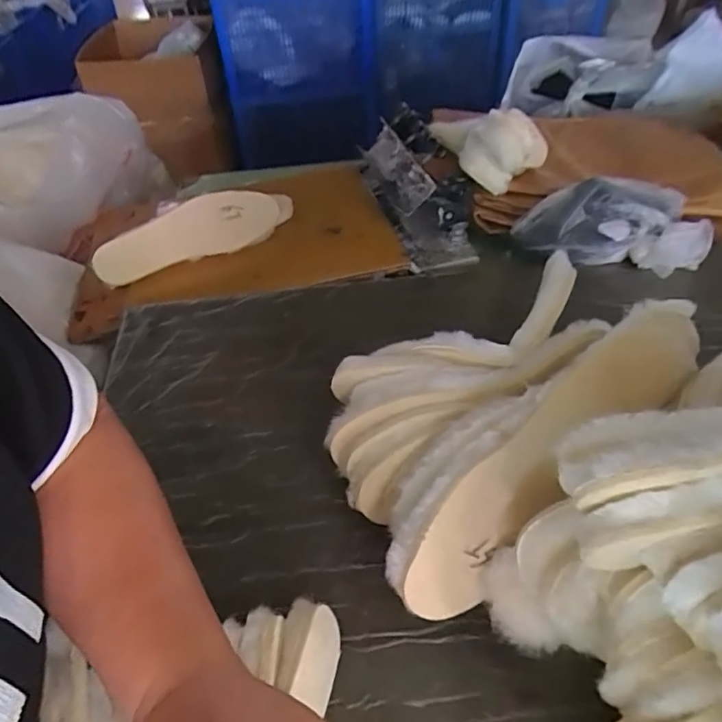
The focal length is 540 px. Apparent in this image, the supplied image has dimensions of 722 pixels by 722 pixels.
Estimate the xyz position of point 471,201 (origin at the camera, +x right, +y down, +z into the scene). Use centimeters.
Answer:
(15.5, -22.4, 76.5)

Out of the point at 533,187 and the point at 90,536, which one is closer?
the point at 90,536

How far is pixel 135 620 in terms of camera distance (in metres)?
0.281

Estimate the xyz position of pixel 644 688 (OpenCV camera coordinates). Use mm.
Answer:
(151, 175, 291)

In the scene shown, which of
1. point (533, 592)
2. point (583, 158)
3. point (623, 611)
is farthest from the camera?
point (583, 158)

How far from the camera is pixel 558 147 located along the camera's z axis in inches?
37.79

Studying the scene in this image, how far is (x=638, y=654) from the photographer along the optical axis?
0.303 meters

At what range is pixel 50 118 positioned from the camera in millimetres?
915

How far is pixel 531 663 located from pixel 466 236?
0.574 m

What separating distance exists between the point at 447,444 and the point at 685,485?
0.603ft

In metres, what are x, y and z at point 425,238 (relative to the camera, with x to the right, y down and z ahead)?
(0.098, -0.184, 0.821)

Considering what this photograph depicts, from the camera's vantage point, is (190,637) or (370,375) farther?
(370,375)

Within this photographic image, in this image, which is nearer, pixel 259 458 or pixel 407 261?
pixel 259 458

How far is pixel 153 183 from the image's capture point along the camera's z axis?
1.186m

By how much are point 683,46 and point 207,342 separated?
1139mm

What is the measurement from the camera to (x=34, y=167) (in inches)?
34.22

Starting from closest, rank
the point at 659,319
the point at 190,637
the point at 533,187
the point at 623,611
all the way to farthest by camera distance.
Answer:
the point at 190,637 < the point at 623,611 < the point at 659,319 < the point at 533,187

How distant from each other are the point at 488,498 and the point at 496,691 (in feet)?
0.473

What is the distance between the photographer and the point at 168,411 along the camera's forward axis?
1.958 feet

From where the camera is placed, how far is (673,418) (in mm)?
298

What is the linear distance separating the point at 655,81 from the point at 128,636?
54.40 inches

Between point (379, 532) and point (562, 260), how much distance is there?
32.4 centimetres

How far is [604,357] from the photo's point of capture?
17.37 inches
